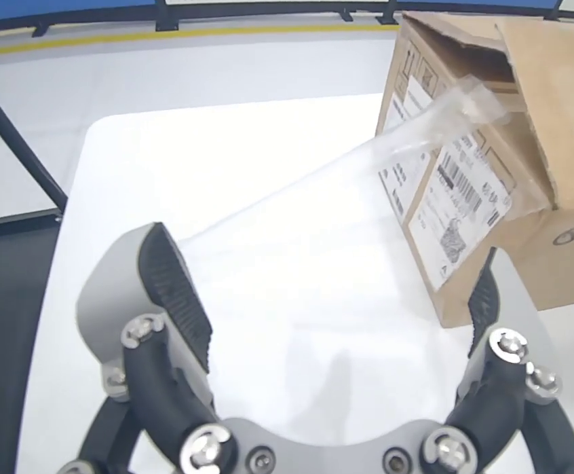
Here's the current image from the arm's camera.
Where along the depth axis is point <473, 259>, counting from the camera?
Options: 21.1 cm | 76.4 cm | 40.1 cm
21.1 cm
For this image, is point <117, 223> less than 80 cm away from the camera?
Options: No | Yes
Yes
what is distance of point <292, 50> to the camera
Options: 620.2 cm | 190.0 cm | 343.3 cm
190.0 cm
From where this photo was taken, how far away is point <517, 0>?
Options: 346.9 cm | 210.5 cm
210.5 cm
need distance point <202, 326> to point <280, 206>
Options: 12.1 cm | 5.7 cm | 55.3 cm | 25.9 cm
25.9 cm
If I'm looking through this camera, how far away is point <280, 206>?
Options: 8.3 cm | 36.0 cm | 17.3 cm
36.0 cm
